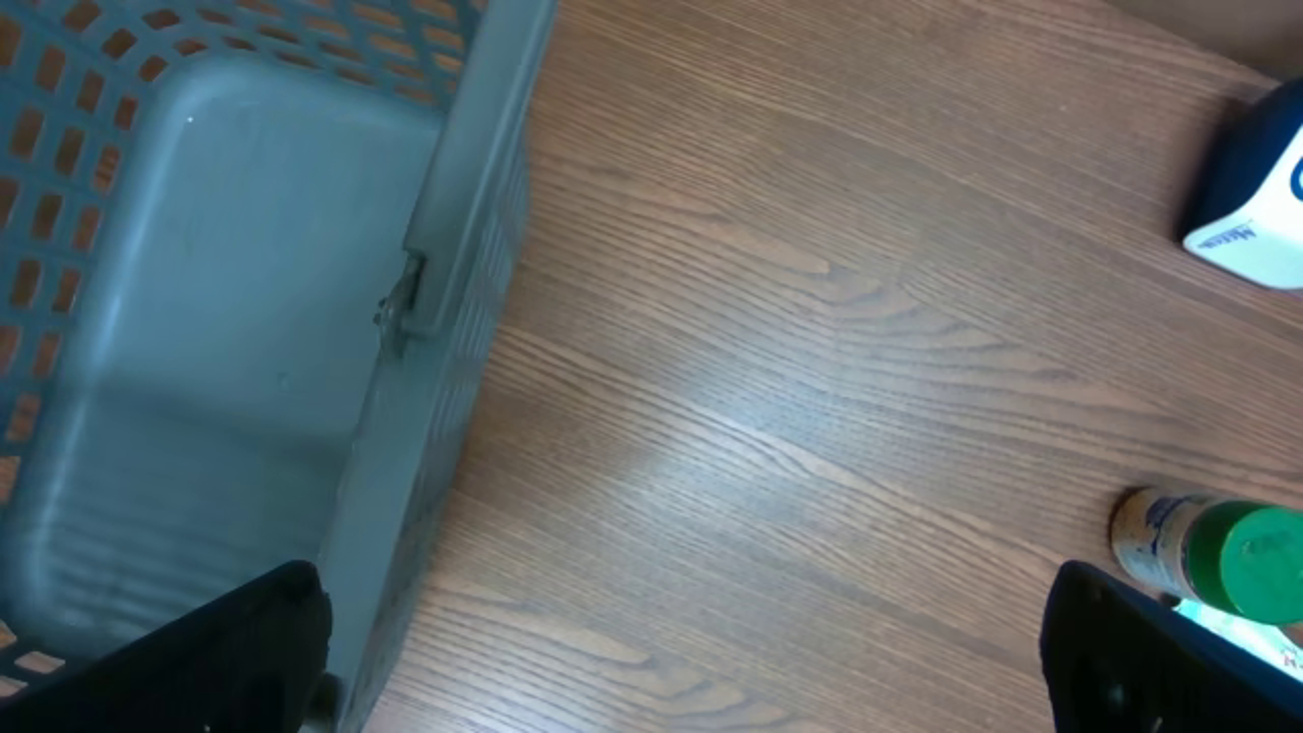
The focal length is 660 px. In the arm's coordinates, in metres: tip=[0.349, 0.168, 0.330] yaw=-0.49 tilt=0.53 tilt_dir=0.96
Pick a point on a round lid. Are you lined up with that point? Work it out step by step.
Round lid: at (1247, 536)
Going straight down, the gripper lands at: (614, 454)
Error right in the picture ≈ 0.351 m
Error up in the picture ≈ -0.038 m
Picture right, in the arm's axes = (cos(yaw), sin(yaw)) = (cos(-0.49), sin(-0.49)) = (0.882, -0.471)
Picture up, in the arm's axes = (-sin(yaw), cos(yaw)) = (0.471, 0.882)
Move = error right × picture right + error up × picture up = 0.351 × (0.882, -0.471) + (-0.038) × (0.471, 0.882) = (0.292, -0.199) m
Goal = tip + move = (0.349, 0.168) + (0.292, -0.199) = (0.641, -0.031) m
Distance to move = √(0.292² + (-0.199)²) = 0.353 m
Lined up (within 0.02 m)? 0.353 ≥ 0.02, so no
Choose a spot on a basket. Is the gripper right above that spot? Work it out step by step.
Basket: at (265, 180)
Going straight down, the gripper lands at: (614, 454)
Error right in the picture ≈ -0.218 m
Error up in the picture ≈ 0.167 m
Picture right, in the arm's axes = (cos(yaw), sin(yaw)) = (cos(-0.49), sin(-0.49)) = (0.882, -0.471)
Picture up, in the arm's axes = (-sin(yaw), cos(yaw)) = (0.471, 0.882)
Move = error right × picture right + error up × picture up = -0.218 × (0.882, -0.471) + 0.167 × (0.471, 0.882) = (-0.114, 0.250) m
Goal = tip + move = (0.349, 0.168) + (-0.114, 0.250) = (0.235, 0.418) m
Distance to move = √((-0.114)² + 0.250²) = 0.275 m
Lined up (within 0.02 m)? 0.275 ≥ 0.02, so no
